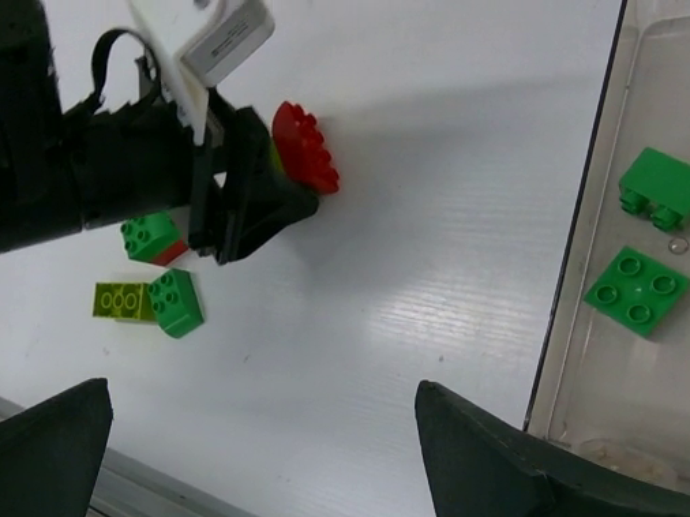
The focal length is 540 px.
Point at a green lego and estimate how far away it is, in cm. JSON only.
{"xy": [638, 289], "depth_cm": 24.5}
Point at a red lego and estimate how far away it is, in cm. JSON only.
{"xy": [307, 163], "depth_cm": 34.7}
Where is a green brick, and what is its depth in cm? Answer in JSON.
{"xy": [177, 313], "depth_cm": 42.0}
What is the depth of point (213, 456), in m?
0.411
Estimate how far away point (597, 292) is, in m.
0.251
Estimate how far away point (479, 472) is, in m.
0.101
